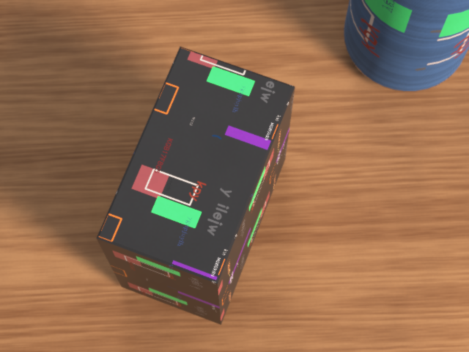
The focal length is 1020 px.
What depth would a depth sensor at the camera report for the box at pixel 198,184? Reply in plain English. Depth: 342 mm.
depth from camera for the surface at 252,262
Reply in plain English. 413 mm, roughly.
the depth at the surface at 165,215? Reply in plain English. Its depth is about 338 mm.
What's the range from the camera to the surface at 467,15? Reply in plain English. The depth is 371 mm.
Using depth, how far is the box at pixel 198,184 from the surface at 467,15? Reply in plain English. ~117 mm
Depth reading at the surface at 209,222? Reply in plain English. 337 mm, roughly.
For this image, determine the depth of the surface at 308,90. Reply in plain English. Approximately 437 mm.
